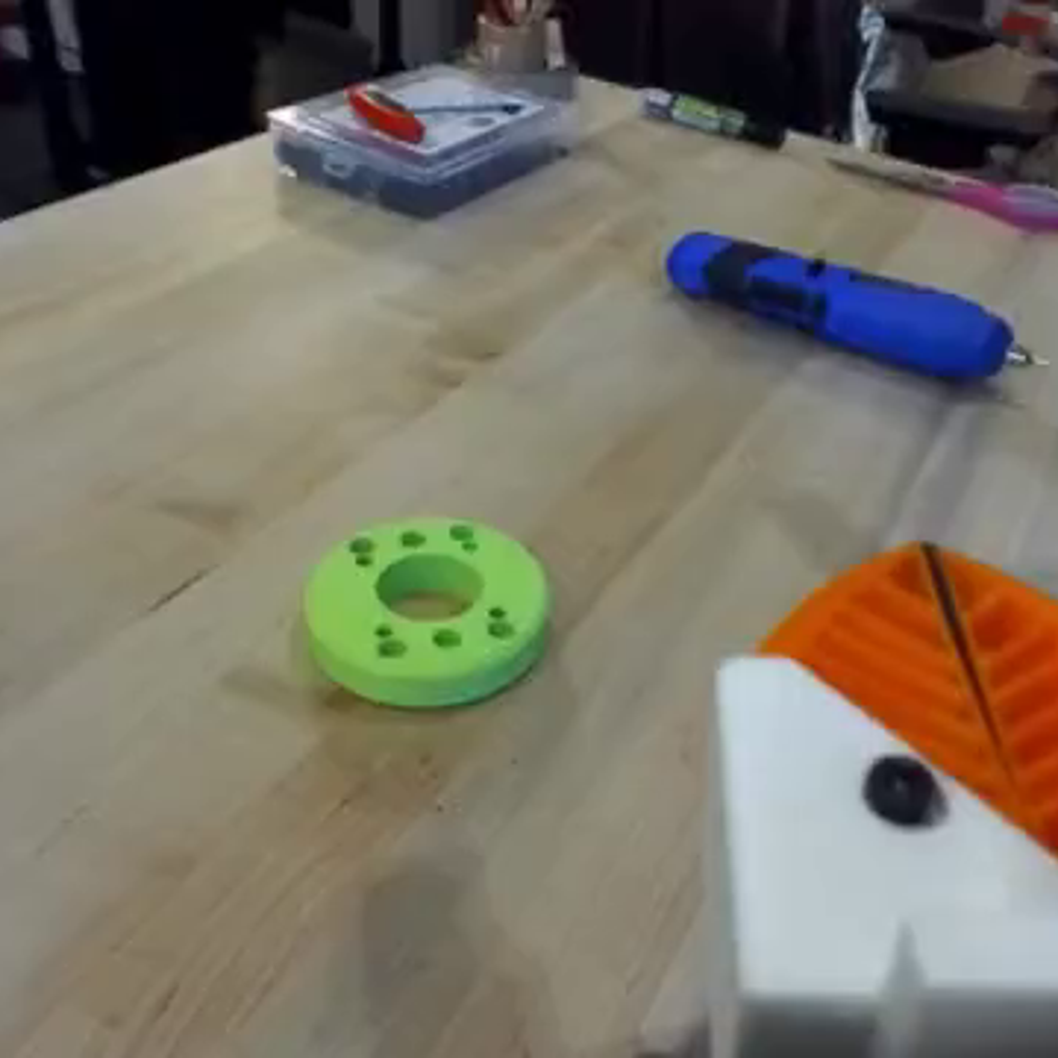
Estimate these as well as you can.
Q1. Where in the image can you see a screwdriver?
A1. (841, 304)

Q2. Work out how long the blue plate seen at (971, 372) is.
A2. I'd need a view that shows the blue plate, and this one doesn't.

